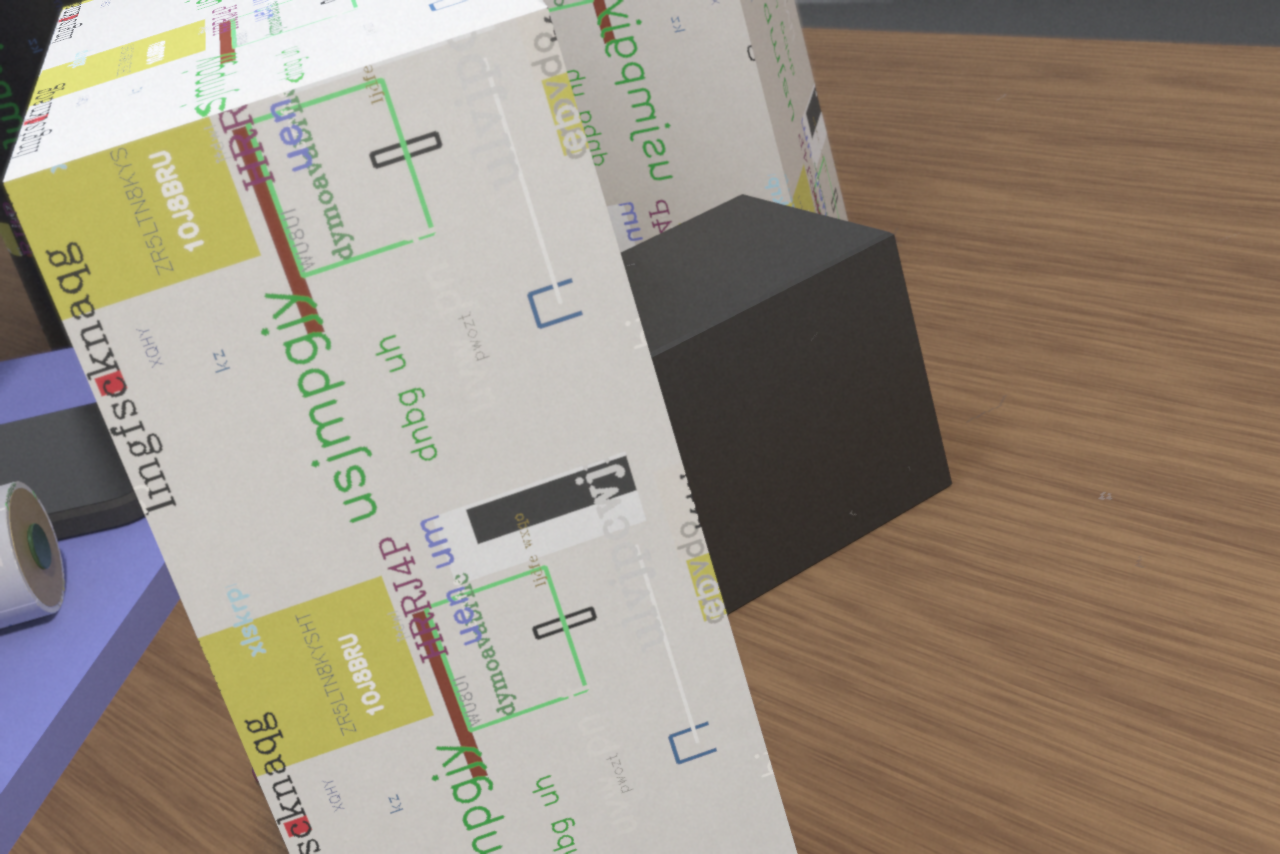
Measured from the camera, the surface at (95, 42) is 0.247 m away.
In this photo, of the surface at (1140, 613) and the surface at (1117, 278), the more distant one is the surface at (1117, 278).
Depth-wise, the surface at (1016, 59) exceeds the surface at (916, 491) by 0.265 m.
